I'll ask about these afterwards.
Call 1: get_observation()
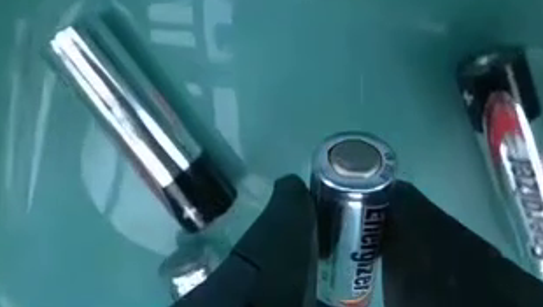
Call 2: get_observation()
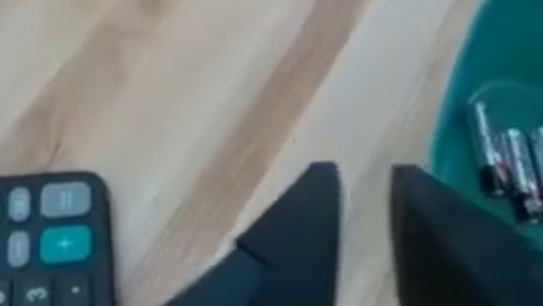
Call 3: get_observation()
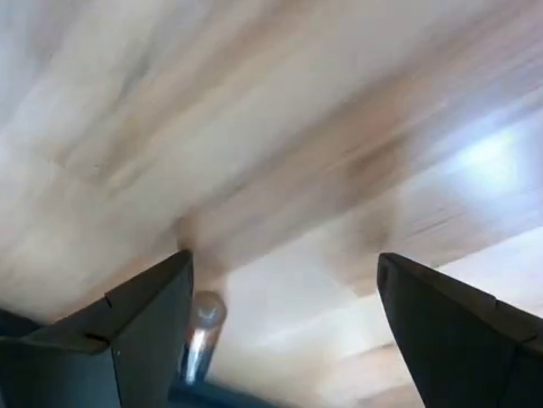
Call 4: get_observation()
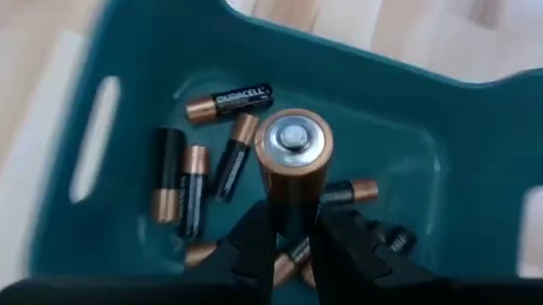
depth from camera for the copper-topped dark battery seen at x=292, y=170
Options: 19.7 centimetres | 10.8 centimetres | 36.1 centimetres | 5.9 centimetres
5.9 centimetres
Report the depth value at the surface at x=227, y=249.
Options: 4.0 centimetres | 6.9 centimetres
6.9 centimetres
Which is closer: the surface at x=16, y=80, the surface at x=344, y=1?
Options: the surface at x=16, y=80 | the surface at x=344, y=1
the surface at x=16, y=80
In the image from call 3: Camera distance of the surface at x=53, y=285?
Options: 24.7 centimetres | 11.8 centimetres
11.8 centimetres
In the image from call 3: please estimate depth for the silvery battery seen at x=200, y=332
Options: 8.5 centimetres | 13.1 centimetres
13.1 centimetres
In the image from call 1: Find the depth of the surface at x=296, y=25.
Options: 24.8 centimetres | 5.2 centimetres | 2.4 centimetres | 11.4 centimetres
11.4 centimetres
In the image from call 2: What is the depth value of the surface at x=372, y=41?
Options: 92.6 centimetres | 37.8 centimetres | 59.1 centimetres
37.8 centimetres
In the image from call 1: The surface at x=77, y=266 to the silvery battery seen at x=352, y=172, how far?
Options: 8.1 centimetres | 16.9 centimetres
8.1 centimetres
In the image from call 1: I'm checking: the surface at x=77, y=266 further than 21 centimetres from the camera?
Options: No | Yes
No
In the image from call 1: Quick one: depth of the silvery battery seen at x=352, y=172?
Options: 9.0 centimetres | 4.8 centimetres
9.0 centimetres
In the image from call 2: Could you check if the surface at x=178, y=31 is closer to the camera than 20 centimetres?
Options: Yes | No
No
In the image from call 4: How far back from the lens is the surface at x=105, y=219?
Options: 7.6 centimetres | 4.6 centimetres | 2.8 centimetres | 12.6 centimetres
12.6 centimetres
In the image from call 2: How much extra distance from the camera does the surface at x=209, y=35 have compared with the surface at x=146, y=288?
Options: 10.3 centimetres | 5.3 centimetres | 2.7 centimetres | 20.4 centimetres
5.3 centimetres
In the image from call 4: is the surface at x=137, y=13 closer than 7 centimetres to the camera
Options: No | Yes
No
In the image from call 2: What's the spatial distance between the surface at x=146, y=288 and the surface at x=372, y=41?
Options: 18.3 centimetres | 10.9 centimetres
18.3 centimetres
